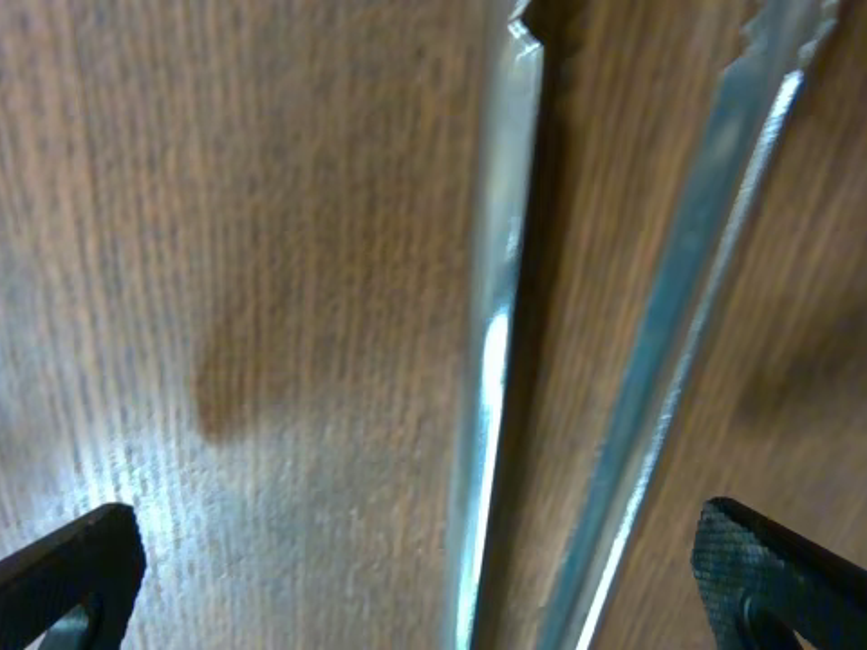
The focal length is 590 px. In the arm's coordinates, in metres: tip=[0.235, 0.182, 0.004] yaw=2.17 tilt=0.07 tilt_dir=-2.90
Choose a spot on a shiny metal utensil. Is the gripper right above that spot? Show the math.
Shiny metal utensil: at (788, 29)
Going straight down, the gripper lands at: (415, 469)
Offset right in the image ~ 0.052 m
Offset up in the image ~ 0.075 m
Image right, in the arm's axes = (cos(yaw), sin(yaw)) = (cos(2.17), sin(2.17)) = (-0.564, 0.826)
Image up, in the arm's axes = (-sin(yaw), cos(yaw)) = (-0.826, -0.564)
Move = offset right * image right + offset up * image up = 0.052 * (-0.564, 0.826) + 0.075 * (-0.826, -0.564) = (-0.091, 0.001) m
New position = tip + move = (0.235, 0.182) + (-0.091, 0.001) = (0.144, 0.183) m
Distance to move = sqrt((-0.091)**2 + 0.001**2) = 0.091 m
Lined up (within 0.02 m)? 0.091 >= 0.02, so no
